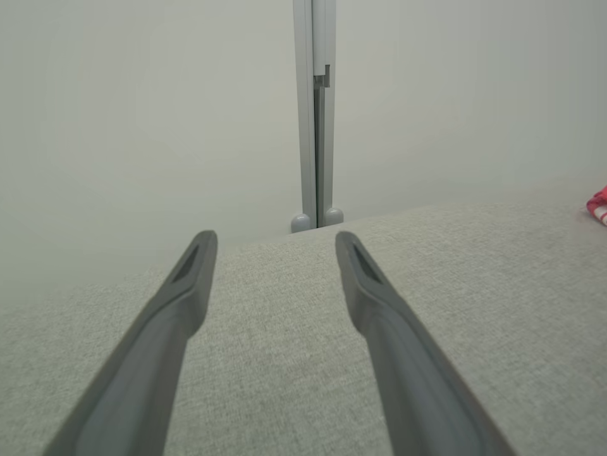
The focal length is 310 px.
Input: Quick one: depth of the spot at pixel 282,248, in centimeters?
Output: 27.3
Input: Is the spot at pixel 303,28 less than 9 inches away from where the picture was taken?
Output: no
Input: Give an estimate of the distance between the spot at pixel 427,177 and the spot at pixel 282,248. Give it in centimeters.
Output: 50.1
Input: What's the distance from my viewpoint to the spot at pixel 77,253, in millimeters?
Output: 486
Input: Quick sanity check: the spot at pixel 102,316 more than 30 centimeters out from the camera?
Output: no
